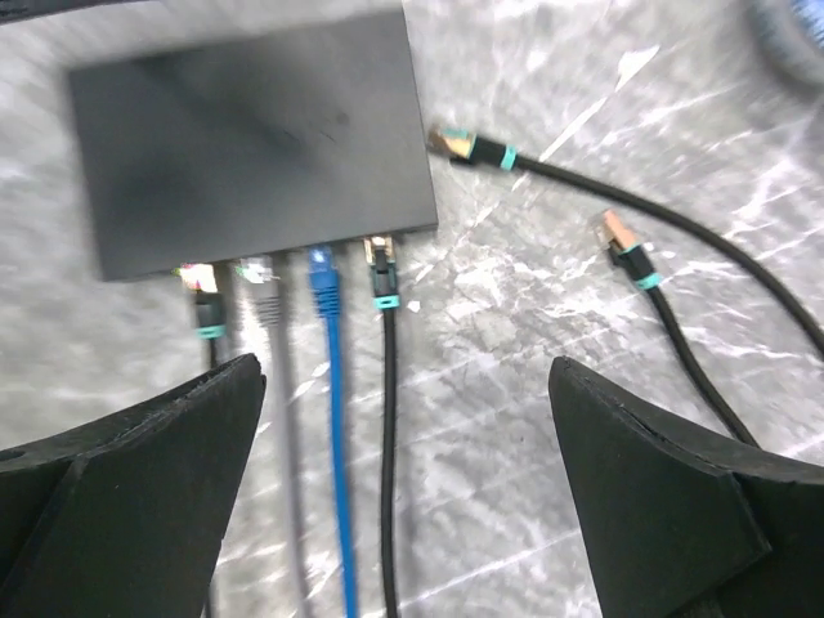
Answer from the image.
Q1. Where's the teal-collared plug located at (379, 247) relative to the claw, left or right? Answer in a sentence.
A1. With respect to the fingers, the teal-collared plug located at (379, 247) is located on the left.

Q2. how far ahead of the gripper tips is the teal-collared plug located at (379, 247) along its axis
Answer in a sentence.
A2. The teal-collared plug located at (379, 247) lies ahead of the gripper tips, along the gripper axis, by 9.1 cm.

